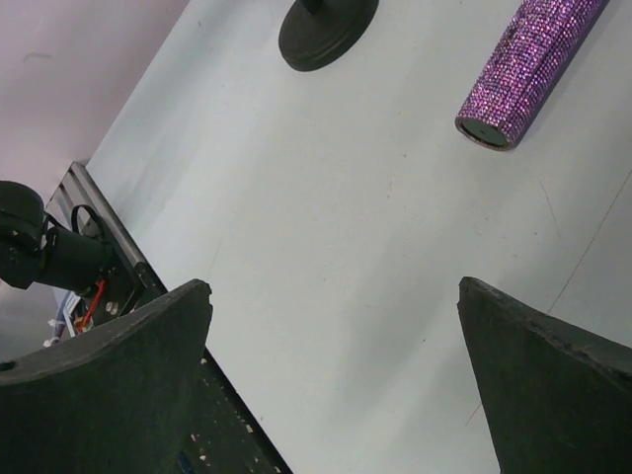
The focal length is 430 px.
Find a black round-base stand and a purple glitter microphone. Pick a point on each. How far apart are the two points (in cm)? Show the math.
Black round-base stand: pixel (324, 25), depth: about 38.0 cm
Purple glitter microphone: pixel (551, 24), depth: about 22.1 cm
Offset in the image plane: about 14.7 cm
Depth offset = 38.0 - 22.1 = 15.9 cm
Straight-line distance = sqrt(offset in the image plane^2 + depth offset^2) = sqrt(14.7^2 + 15.9^2) = 21.7 cm
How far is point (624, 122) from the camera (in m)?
0.215
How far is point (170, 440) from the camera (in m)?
0.112
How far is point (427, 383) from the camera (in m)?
0.229
